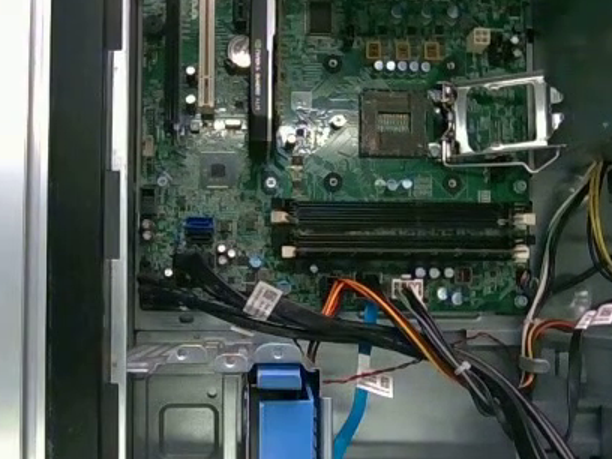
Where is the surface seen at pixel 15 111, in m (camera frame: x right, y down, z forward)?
(-0.188, -0.077, 0.380)

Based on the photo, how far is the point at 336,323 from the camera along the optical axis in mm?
303

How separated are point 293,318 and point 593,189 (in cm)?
20.6

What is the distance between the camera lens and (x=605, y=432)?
14.85 inches

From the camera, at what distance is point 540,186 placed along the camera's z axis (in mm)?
400

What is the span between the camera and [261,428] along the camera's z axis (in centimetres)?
21.7

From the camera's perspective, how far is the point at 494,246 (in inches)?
14.69

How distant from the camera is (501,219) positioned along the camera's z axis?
0.378 meters

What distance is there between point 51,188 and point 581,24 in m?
0.303

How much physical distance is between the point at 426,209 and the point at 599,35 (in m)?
0.127

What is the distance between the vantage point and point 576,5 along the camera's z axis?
0.361m

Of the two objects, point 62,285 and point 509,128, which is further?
point 509,128

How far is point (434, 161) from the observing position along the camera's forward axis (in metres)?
0.385

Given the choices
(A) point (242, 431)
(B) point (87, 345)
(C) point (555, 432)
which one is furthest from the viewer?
(C) point (555, 432)

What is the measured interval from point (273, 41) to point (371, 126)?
9.5cm

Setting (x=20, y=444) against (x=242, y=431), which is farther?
(x=20, y=444)

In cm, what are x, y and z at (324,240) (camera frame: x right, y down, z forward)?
(1.1, 0.7, 36.2)

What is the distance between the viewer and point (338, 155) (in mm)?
379

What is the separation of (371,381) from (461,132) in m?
0.166

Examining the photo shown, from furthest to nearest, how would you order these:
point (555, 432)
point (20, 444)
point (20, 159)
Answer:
point (20, 159), point (20, 444), point (555, 432)

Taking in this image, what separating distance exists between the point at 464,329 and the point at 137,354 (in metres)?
0.224

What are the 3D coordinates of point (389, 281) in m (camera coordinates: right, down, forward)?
(0.049, 0.031, 0.360)
